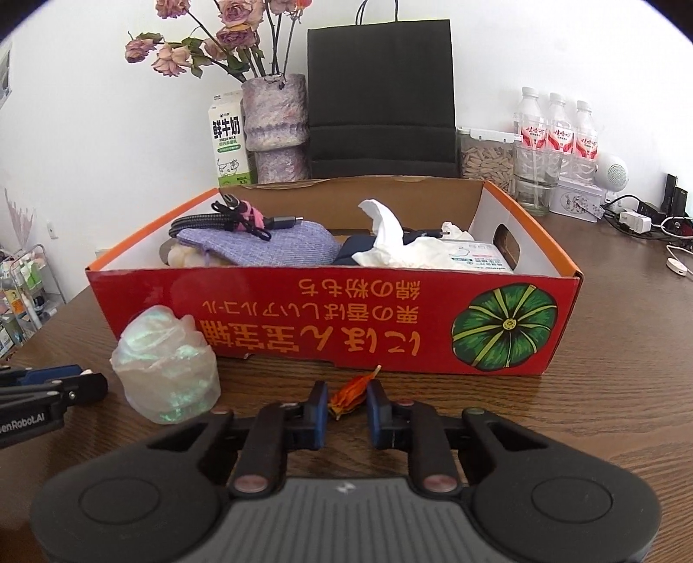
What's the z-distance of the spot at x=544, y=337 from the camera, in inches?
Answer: Estimated at 6 in.
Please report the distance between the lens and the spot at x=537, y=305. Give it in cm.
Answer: Close to 14 cm.
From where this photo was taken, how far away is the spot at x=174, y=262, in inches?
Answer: I'd say 10 in.
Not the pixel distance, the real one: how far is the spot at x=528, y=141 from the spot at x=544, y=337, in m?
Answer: About 0.50 m apart.
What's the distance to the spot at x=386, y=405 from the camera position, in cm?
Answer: Estimated at 10 cm.
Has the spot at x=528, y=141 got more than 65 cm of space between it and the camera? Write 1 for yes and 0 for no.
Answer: 0
